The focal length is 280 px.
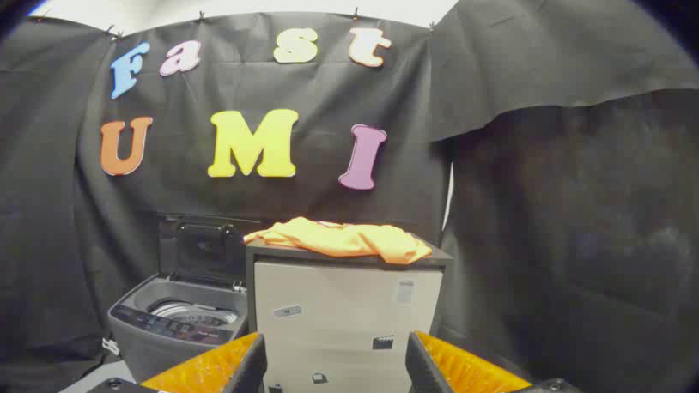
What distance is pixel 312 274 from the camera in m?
0.50

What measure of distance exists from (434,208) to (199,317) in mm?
973

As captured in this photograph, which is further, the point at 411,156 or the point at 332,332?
the point at 411,156

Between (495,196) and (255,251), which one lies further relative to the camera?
(495,196)

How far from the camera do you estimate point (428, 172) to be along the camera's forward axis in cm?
108.9

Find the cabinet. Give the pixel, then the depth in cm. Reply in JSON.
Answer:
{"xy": [340, 346], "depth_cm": 50.9}

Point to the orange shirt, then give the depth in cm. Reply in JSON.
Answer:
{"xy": [340, 240], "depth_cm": 52.0}

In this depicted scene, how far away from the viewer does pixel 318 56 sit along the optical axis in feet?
3.56

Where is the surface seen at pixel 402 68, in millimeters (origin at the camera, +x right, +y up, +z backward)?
(235, 670, -1103)

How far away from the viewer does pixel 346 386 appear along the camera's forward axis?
51.7 centimetres

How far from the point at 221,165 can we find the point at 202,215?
26.6 centimetres

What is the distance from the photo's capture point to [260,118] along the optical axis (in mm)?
1082

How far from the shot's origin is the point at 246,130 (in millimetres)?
1074

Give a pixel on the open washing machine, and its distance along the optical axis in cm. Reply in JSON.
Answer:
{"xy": [185, 324], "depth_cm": 51.5}

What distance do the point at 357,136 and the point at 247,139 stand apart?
0.45 m

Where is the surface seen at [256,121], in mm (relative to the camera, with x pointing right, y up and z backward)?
(-384, 371, -1079)

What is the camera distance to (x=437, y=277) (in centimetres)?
52.0

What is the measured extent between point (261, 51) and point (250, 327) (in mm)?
1246

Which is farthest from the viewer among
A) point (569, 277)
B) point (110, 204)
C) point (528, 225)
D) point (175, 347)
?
point (110, 204)

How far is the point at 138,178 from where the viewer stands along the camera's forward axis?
3.337ft
